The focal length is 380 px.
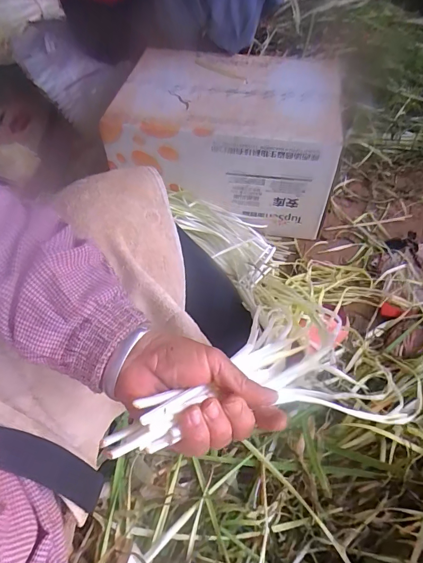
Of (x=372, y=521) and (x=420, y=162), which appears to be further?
(x=420, y=162)

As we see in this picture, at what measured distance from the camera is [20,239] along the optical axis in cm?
27.1

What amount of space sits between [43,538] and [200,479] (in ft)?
0.650

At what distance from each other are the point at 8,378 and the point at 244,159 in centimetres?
53.1

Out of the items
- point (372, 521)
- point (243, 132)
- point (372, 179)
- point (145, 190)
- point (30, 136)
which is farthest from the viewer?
point (30, 136)

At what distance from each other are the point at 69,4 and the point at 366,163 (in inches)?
34.21

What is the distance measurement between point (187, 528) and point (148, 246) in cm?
30.5

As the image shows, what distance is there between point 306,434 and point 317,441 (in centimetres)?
1.6

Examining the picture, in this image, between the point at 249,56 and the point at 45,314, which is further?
the point at 249,56

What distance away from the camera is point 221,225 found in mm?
745

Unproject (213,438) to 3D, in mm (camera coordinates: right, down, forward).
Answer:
(1, 100, 242)

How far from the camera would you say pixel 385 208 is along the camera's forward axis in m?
0.873

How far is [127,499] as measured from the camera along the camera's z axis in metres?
0.410

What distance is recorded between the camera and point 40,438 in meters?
0.304

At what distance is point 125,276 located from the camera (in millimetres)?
336

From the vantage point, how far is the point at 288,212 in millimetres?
773

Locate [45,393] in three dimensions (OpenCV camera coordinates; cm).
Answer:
(-14.1, 9.5, 32.3)

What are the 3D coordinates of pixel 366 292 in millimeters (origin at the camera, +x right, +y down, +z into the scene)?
(293, 22, 718)

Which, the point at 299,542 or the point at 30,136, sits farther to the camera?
the point at 30,136

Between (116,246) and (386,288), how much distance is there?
567mm

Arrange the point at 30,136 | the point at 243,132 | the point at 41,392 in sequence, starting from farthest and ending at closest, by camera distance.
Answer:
the point at 30,136
the point at 243,132
the point at 41,392

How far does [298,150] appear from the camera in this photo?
654mm

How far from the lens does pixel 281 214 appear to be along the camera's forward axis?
0.776 meters
